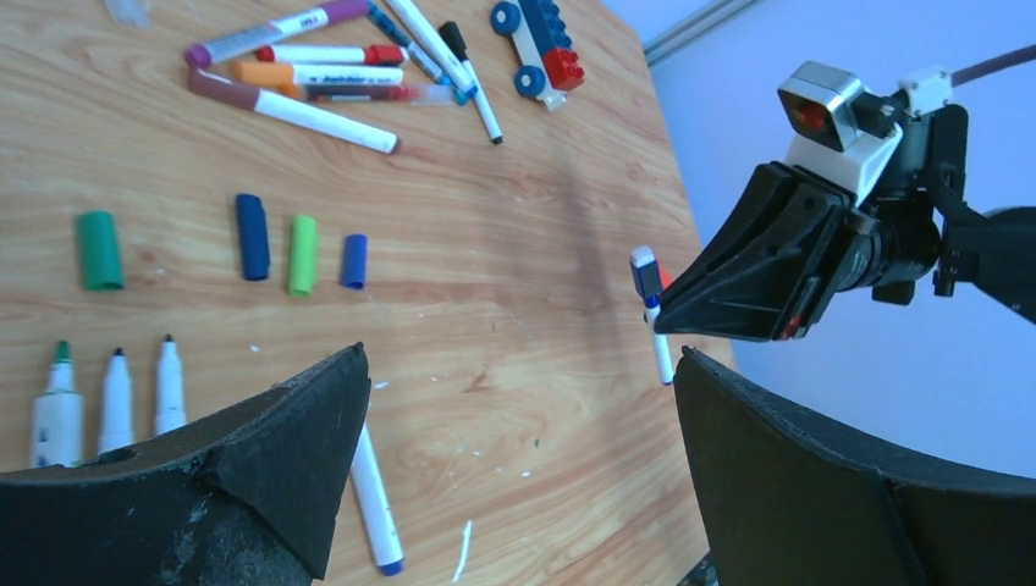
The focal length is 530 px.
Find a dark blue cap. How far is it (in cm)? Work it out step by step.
Position in the image: (253, 237)
Edges: (248, 194), (258, 279)
Apparent span = sqrt((258 - 248)**2 + (279 - 194)**2) = 86 px
Real span ~ 4.2 cm
Depth = focal length * real span / apparent span = 530 * 4.2 / 86 = 25.9 cm
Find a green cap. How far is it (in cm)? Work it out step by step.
Position in the image: (95, 225)
Edges: (93, 211), (104, 289)
Apparent span = sqrt((104 - 93)**2 + (289 - 211)**2) = 79 px
Real span ~ 3.2 cm
Depth = focal length * real span / apparent span = 530 * 3.2 / 79 = 21.5 cm
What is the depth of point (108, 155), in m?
0.222
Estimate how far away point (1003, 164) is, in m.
0.613
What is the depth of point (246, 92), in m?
0.269
